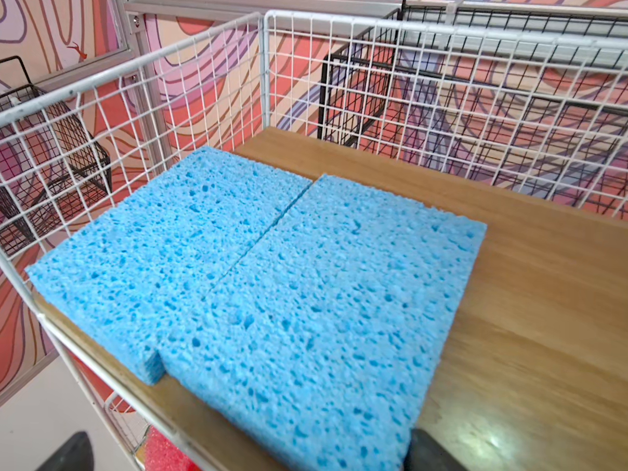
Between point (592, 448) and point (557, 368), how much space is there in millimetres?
24

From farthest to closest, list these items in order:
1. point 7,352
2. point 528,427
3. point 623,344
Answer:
point 7,352, point 623,344, point 528,427

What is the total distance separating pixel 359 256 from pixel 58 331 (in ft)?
0.43

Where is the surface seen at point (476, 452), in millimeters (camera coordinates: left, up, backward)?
(-45, -59, -111)

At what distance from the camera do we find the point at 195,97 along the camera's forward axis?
0.58 meters

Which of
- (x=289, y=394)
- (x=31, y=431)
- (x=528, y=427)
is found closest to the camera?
(x=289, y=394)

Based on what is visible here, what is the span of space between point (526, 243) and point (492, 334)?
0.198ft

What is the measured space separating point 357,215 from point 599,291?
9.7 centimetres

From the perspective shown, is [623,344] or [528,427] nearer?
[528,427]

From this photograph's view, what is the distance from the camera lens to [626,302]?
161mm

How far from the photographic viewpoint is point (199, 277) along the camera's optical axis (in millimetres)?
129

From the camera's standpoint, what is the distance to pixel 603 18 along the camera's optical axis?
30.4cm

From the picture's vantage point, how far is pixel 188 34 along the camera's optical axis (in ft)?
1.72

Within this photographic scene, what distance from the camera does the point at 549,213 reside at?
201 mm

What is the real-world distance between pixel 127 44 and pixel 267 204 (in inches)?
21.69

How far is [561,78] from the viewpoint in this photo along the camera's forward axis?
1.114 feet

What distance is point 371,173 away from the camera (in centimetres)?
22.5

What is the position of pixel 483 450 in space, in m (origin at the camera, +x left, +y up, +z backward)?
(-0.047, -0.059, -0.111)

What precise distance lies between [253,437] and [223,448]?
1.1 cm

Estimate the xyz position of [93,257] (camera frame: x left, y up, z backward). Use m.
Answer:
(0.094, -0.009, -0.132)

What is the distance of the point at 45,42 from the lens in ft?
1.44

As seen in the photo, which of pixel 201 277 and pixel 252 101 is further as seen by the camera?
pixel 252 101

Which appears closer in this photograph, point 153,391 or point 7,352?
point 153,391
